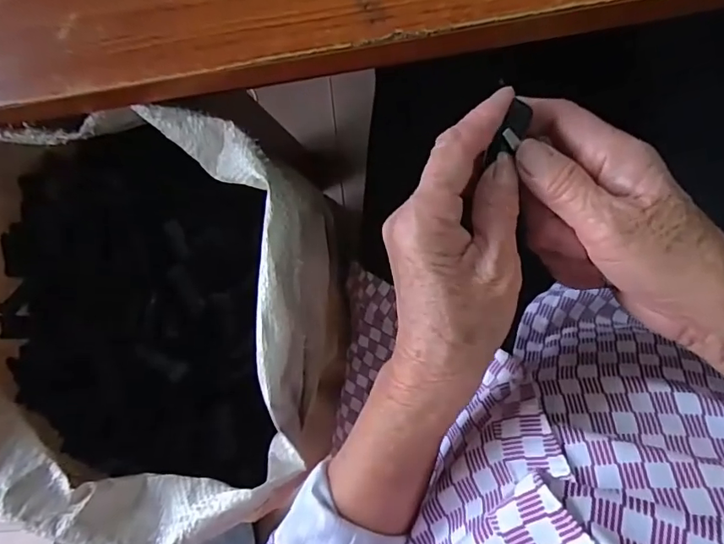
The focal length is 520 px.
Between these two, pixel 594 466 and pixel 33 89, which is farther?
pixel 33 89

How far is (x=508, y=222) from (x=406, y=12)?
153 mm

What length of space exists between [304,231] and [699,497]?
0.875 ft

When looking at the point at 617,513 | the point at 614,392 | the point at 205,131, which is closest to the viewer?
the point at 617,513

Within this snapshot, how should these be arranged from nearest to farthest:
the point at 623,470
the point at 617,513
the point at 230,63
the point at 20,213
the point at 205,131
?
the point at 617,513
the point at 623,470
the point at 230,63
the point at 205,131
the point at 20,213

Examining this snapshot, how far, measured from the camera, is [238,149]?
0.35m

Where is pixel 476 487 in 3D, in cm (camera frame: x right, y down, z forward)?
(5.7, 10.7, 26.1)

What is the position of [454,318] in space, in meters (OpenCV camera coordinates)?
(0.041, 0.020, 0.228)

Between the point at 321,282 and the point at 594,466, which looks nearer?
the point at 594,466

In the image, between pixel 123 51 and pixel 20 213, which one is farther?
pixel 20 213

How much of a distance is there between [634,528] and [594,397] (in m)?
0.09

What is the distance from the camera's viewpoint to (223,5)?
1.044 feet

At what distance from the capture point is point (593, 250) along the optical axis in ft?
0.74

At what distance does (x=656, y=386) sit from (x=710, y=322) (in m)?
0.06

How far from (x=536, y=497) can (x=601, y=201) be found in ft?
0.41

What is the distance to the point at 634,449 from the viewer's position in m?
0.23

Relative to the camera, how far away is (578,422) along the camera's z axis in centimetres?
26.7

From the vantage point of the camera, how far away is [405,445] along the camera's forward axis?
245 millimetres

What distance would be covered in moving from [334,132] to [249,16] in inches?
23.91

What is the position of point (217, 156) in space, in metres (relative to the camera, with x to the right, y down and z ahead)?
(-0.104, -0.085, 0.376)

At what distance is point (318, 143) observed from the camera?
0.91m

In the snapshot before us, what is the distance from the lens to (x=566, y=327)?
1.121 feet

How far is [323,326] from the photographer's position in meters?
0.40
